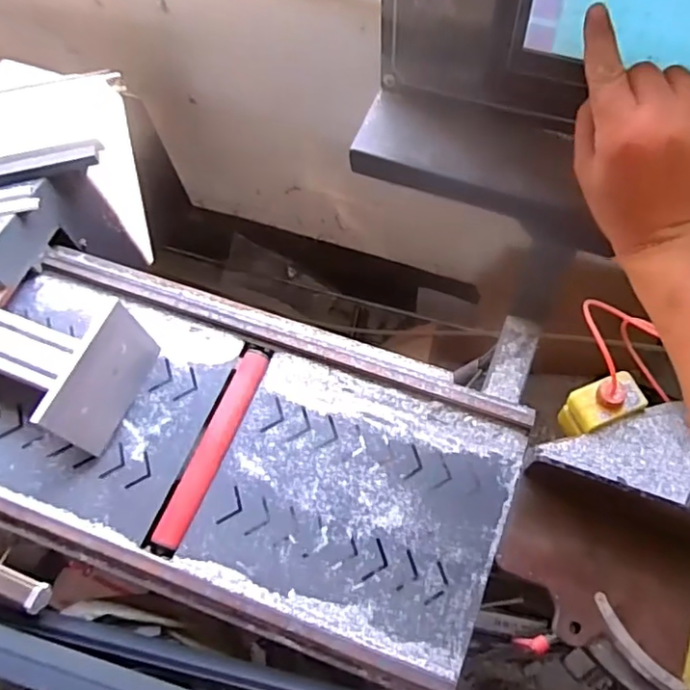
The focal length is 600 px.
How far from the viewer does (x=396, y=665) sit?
0.725 meters

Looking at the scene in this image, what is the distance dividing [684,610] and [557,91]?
622 mm

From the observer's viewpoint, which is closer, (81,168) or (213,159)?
(81,168)

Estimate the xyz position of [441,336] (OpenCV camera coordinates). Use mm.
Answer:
(241, -16, 1443)

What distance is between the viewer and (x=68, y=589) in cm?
153.1

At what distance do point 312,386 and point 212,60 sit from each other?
687 millimetres

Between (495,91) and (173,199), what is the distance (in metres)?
1.006

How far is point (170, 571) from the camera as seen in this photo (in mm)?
810

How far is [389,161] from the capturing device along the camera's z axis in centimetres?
46.7

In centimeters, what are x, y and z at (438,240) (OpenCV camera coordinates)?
(23.0, -24.4, 142.6)

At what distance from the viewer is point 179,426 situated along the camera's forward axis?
91.9cm

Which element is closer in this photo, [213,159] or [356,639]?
[356,639]

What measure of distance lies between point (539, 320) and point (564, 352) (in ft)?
2.017

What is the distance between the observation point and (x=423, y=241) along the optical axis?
4.728 ft

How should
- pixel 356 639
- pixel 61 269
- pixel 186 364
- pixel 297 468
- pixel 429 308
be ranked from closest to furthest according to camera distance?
pixel 356 639 → pixel 297 468 → pixel 186 364 → pixel 61 269 → pixel 429 308

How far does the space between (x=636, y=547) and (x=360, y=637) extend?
36.7 centimetres

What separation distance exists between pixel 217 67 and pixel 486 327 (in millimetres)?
775

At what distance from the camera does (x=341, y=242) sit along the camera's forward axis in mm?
1531

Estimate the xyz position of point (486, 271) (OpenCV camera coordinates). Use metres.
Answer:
(0.340, -0.170, 1.407)

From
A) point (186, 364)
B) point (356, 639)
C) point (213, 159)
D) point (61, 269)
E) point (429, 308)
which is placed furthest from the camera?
point (429, 308)

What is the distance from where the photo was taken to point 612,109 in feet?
1.152

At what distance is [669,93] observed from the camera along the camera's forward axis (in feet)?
1.133

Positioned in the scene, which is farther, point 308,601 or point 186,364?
point 186,364
